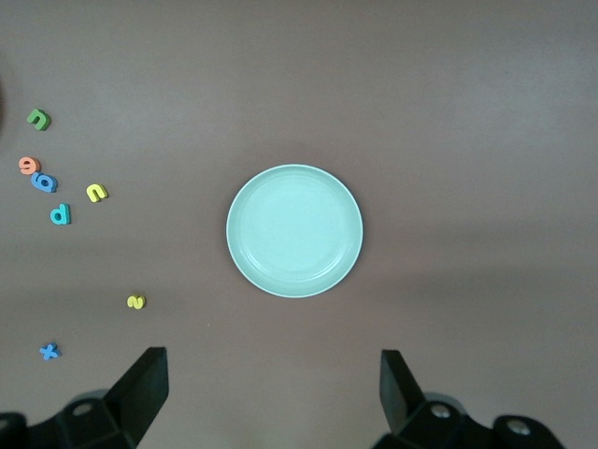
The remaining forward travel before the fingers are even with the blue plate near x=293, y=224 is 0.384 meters.
